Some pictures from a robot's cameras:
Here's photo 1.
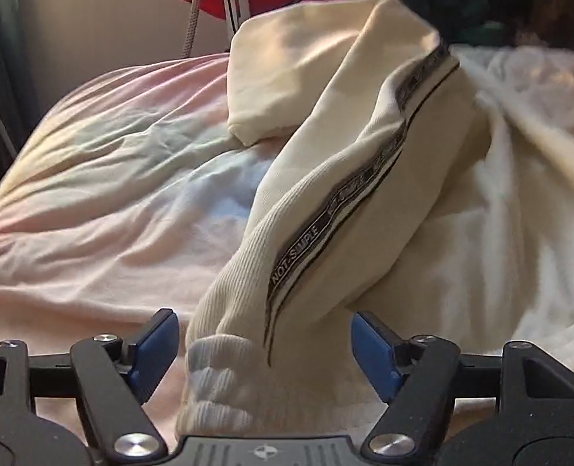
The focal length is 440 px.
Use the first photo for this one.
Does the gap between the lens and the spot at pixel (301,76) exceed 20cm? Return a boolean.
true
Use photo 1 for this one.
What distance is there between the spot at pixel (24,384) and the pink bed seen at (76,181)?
approximately 37.1cm
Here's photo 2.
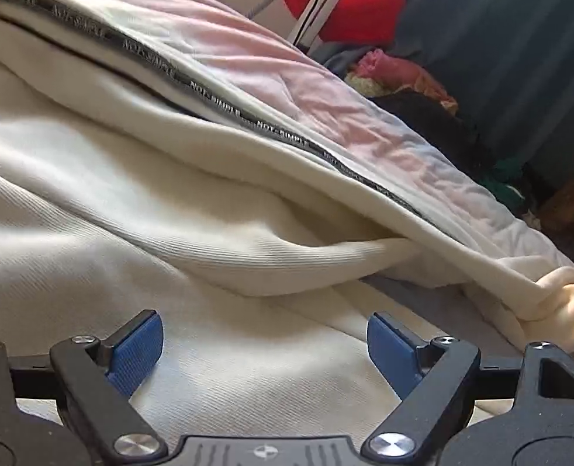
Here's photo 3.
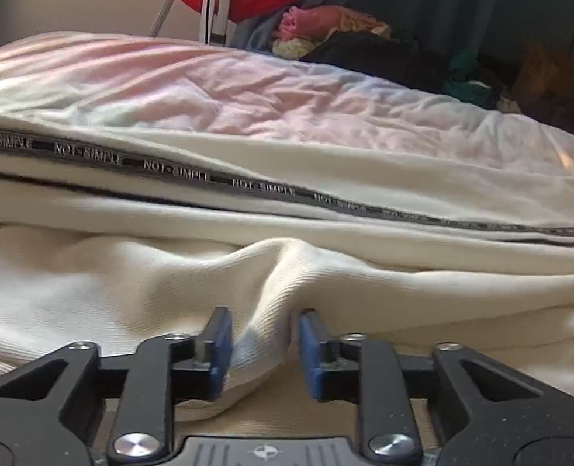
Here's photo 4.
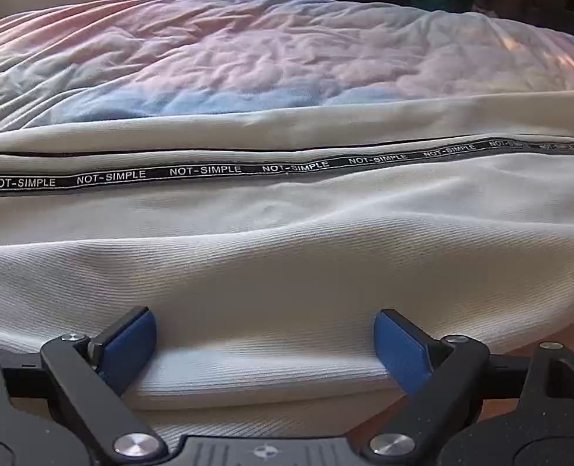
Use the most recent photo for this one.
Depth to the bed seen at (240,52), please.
approximately 44.7cm
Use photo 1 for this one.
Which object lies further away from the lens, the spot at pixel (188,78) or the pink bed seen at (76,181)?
the spot at pixel (188,78)
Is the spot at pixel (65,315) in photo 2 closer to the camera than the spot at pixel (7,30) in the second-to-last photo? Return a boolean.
true
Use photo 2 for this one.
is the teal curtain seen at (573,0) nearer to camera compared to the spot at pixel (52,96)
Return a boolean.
false
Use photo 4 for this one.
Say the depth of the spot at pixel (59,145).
approximately 23.2cm
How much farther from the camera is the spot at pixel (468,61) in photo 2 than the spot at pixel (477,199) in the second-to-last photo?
112.1cm
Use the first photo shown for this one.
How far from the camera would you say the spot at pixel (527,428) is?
approximately 6.2cm
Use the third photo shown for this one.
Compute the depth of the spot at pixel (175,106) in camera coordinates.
approximately 35.3cm
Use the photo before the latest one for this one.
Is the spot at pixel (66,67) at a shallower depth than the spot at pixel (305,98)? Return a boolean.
true
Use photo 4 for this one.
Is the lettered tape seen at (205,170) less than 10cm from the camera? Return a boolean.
false
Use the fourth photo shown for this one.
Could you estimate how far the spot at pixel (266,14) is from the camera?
approximately 55.9cm
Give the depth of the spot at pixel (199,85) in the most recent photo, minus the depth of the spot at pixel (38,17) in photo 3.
-93.6cm
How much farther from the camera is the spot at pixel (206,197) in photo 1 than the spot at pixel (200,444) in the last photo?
30.2cm
